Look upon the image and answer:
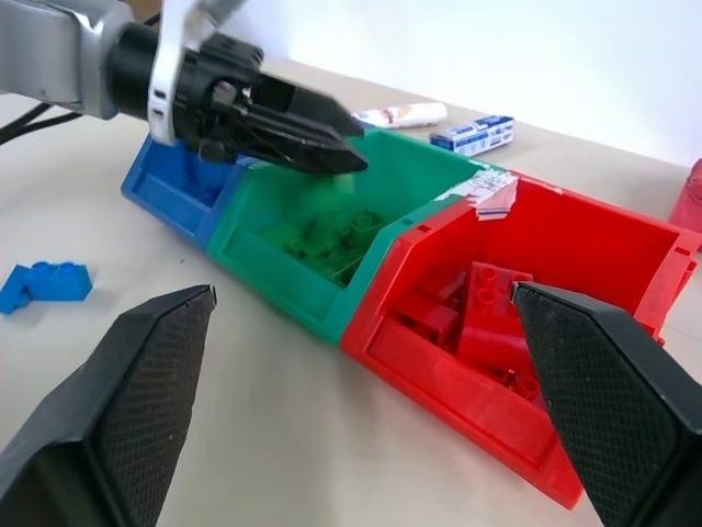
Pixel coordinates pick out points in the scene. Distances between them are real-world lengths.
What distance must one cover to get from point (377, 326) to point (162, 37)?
0.175 metres

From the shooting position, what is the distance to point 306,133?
0.754ft

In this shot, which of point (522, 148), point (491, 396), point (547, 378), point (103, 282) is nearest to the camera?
point (547, 378)

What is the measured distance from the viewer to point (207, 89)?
214mm

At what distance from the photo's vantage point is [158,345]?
2.80 inches

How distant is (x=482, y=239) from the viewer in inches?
11.21

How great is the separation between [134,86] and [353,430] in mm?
206

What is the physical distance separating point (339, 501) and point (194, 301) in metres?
0.136

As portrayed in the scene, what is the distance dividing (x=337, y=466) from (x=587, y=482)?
0.140 m

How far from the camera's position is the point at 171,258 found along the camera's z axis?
0.316 m

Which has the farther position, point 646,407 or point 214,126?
point 214,126

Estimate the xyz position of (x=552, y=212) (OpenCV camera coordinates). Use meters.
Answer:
(0.137, -0.032, 0.285)

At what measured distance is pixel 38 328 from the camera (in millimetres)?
252

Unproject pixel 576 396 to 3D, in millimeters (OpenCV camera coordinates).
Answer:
(41, 24, 77)

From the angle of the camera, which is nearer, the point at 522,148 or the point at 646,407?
the point at 646,407

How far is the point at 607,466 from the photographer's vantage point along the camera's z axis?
6.8cm

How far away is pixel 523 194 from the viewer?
0.962 feet

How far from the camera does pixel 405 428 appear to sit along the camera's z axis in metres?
0.212

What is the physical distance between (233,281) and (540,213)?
0.697 ft

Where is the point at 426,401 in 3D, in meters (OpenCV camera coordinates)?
(0.038, 0.066, 0.206)

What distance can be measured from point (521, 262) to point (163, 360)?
0.273 metres

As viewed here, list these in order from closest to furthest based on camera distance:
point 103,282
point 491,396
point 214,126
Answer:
point 491,396 < point 214,126 < point 103,282

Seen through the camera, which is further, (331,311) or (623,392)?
(331,311)
